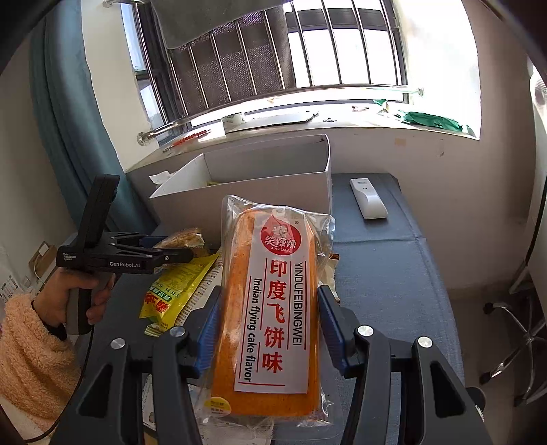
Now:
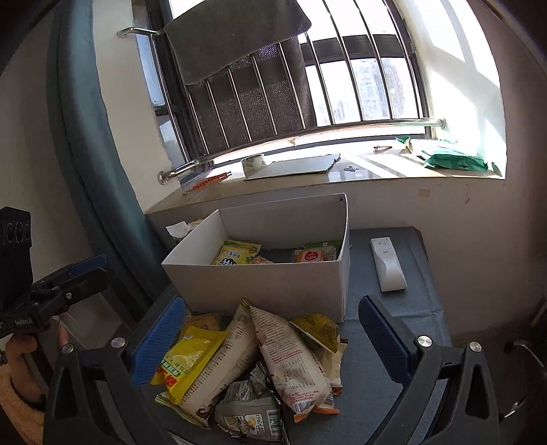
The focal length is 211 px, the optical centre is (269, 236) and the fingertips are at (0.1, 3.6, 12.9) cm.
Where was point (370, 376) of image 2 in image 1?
[364, 289]
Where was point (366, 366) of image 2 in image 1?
[359, 280]
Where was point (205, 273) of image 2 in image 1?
[195, 197]
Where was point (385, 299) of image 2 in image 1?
[368, 225]
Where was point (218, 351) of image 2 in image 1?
[211, 270]
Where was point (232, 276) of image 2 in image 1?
[220, 196]
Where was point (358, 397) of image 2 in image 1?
[357, 307]
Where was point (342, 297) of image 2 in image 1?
[329, 210]
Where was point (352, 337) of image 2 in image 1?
[342, 256]
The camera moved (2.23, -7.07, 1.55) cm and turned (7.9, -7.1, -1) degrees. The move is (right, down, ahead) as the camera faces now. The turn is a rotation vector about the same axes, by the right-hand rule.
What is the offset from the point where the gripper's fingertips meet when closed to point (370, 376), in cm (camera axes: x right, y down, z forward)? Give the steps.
Match in image 1: (364, 289)
Lens distortion: too large to triangulate
Depth ~ 19.6 cm
Right of the camera ~ 12.4 cm
Down from the camera ~ 17.2 cm
From the fingertips = (right, down, depth) - fingertips = (12.4, 17.2, 19.6) - (0.1, 3.6, 12.9) = (12.3, 13.6, 6.7) cm
If I closed now, would that point be between the fingertips? no
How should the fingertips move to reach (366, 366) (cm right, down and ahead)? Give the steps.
Match in image 1: (359, 280)
Lens distortion: too large to triangulate
Depth ~ 20.9 cm
Right of the camera ~ 12.3 cm
Down from the camera ~ 16.3 cm
From the fingertips = (right, down, depth) - fingertips = (12.3, 16.3, 20.9) - (0.1, 3.6, 12.9) = (12.2, 12.7, 8.0) cm
If I closed now, would that point be between the fingertips? no
